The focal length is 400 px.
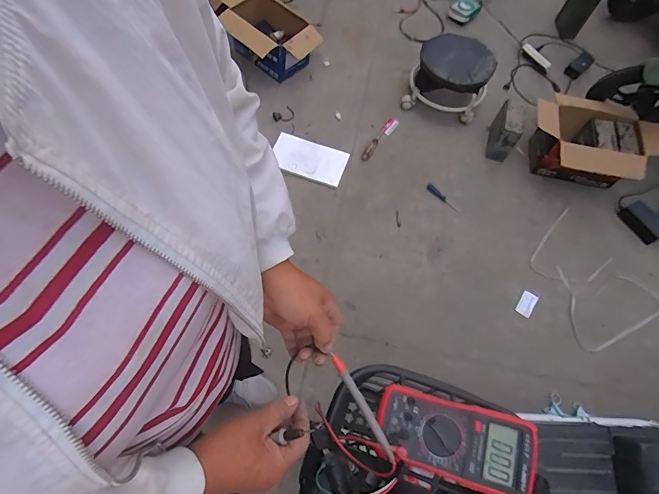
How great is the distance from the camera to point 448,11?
218.2 cm

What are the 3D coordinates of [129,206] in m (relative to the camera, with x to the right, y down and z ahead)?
(-0.101, -0.021, 0.201)

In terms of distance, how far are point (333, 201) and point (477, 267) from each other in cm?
59.9

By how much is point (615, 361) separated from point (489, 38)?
63.62 inches

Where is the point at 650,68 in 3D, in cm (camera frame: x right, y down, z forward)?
(123.0, -68.4, 160.4)

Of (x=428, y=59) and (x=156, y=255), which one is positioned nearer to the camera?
(x=156, y=255)

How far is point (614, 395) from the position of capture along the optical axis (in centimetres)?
136.6

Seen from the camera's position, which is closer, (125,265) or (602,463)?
(125,265)

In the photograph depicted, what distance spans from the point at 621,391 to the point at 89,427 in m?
1.64

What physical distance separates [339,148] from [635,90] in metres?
1.28

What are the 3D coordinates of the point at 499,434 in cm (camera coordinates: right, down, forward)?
(20.4, 22.8, 49.9)

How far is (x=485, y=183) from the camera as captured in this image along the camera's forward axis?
1581mm

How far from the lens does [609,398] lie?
4.471ft

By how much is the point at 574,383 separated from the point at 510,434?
1.09 metres

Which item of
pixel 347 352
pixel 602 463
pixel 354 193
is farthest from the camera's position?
pixel 354 193

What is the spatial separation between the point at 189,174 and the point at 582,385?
5.097ft

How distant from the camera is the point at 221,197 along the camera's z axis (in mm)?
253

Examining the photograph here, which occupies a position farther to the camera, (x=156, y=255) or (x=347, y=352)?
(x=347, y=352)

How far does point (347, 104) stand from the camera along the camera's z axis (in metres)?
1.81

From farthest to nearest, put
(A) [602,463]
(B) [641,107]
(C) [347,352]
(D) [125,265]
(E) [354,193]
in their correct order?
(B) [641,107] → (E) [354,193] → (C) [347,352] → (A) [602,463] → (D) [125,265]

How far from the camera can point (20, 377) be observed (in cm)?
17.1

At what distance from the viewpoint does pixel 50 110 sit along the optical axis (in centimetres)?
16.5

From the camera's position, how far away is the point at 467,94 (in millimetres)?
1772
